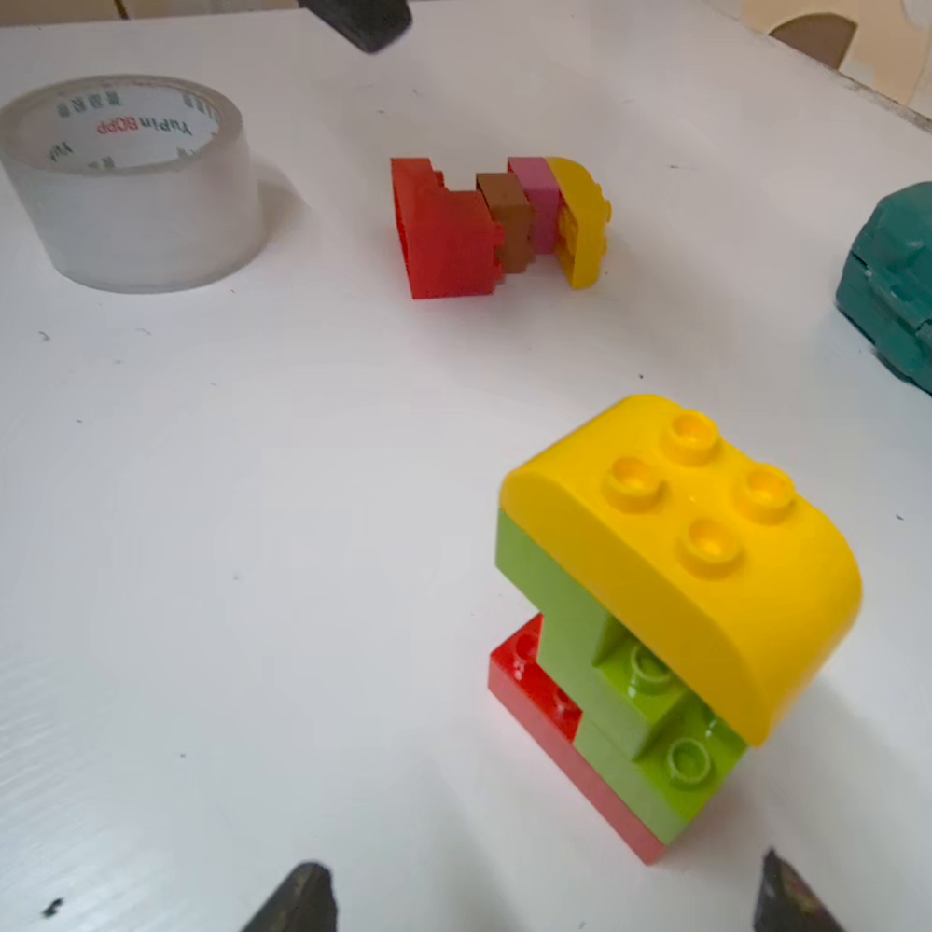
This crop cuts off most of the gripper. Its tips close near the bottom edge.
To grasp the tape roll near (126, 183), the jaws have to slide left.
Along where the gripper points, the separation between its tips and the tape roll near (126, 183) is 22.5 cm.
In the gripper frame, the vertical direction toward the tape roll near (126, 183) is up.
